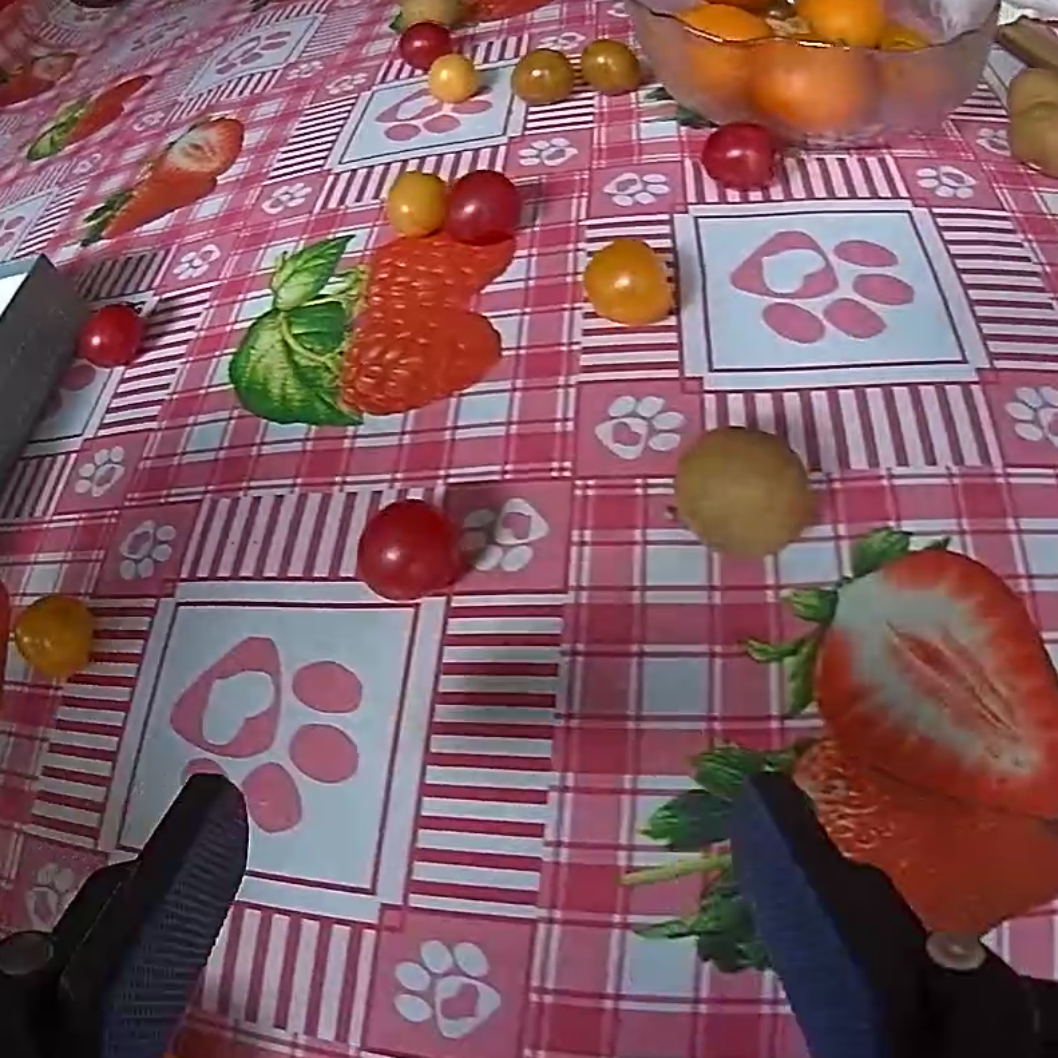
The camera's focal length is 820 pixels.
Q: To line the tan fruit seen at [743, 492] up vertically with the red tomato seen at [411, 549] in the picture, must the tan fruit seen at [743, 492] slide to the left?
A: yes
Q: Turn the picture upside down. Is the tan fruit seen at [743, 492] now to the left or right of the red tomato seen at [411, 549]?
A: left
